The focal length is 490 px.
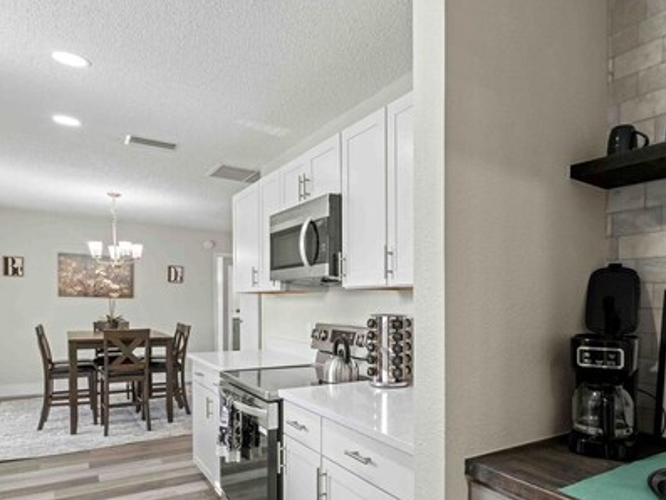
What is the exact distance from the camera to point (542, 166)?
4.40 ft

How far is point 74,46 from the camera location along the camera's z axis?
2673mm

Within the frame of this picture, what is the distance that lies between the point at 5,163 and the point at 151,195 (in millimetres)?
1381

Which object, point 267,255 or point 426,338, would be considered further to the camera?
point 267,255

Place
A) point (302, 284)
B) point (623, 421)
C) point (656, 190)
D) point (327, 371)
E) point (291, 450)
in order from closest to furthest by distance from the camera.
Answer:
point (623, 421) < point (656, 190) < point (291, 450) < point (327, 371) < point (302, 284)

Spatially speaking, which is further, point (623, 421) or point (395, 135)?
point (395, 135)

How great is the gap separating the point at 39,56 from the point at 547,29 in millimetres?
2528

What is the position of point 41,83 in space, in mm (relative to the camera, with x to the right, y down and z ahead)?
(-1602, -922, 3144)

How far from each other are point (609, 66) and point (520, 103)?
1.62ft

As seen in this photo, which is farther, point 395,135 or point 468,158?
point 395,135

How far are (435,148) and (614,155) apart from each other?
0.51m

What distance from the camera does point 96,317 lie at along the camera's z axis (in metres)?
7.85

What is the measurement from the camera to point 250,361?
343cm

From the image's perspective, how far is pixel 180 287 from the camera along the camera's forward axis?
837 centimetres

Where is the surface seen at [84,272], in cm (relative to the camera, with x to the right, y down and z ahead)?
(-353, 37, 778)

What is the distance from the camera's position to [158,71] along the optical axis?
2.87 meters

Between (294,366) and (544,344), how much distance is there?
208 cm

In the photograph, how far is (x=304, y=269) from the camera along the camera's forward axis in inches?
111

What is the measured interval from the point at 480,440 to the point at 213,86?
2.55 m

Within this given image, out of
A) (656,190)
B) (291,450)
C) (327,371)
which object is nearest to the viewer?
(656,190)

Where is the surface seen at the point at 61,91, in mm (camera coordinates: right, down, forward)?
(-1549, -909, 3243)

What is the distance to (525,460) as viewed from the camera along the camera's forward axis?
1.13 meters

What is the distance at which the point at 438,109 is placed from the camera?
1.21 meters
